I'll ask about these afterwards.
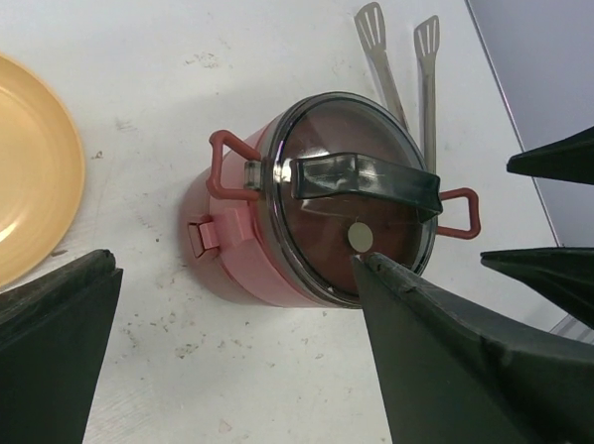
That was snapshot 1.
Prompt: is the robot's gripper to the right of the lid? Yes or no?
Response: no

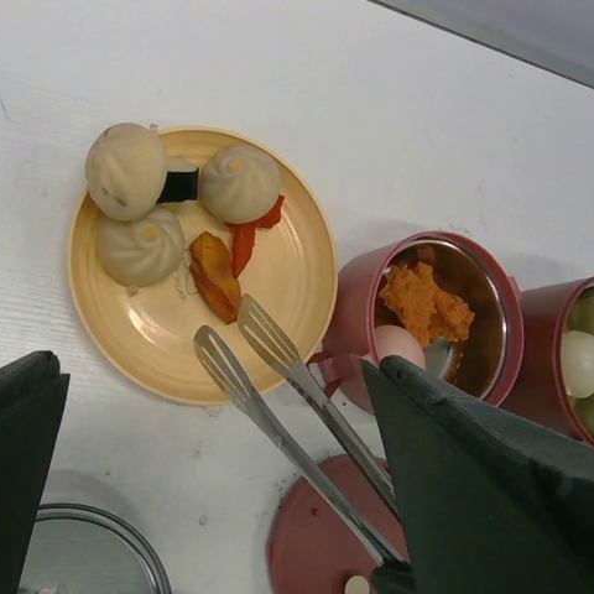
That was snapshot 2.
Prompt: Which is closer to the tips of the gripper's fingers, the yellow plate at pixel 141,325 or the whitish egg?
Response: yellow plate

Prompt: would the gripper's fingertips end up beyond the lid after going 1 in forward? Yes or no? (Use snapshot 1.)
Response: no

